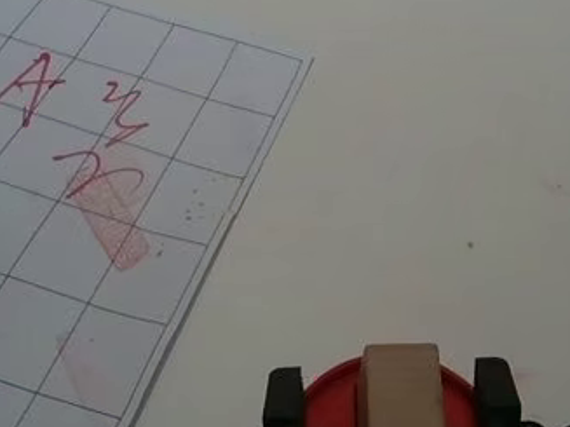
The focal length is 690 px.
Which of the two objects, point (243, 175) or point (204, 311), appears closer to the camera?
point (204, 311)

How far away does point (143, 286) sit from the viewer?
0.21 m

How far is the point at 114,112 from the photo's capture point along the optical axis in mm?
242

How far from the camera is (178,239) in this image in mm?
220

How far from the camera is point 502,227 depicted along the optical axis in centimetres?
22.4

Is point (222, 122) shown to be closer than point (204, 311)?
No

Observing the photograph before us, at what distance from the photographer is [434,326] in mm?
207

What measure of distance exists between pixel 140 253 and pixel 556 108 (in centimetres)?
15.8

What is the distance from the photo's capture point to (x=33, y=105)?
0.24 meters

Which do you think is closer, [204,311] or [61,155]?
[204,311]

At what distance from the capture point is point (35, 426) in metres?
0.19

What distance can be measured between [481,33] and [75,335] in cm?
18.4

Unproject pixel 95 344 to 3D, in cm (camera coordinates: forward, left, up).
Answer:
(20.2, 5.3, -3.7)

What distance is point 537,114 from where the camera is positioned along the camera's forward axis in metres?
0.25

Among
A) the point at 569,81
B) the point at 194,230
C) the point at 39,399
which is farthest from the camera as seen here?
the point at 569,81

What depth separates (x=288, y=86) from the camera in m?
0.25

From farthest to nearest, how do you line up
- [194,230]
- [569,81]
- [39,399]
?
1. [569,81]
2. [194,230]
3. [39,399]

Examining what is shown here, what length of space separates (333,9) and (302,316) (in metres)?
0.13

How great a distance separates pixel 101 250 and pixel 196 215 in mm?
30

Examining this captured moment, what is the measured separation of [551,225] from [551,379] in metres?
0.05

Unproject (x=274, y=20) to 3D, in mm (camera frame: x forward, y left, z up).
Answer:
(265, 4, 74)

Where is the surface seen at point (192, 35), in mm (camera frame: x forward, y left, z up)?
(259, 33, 66)
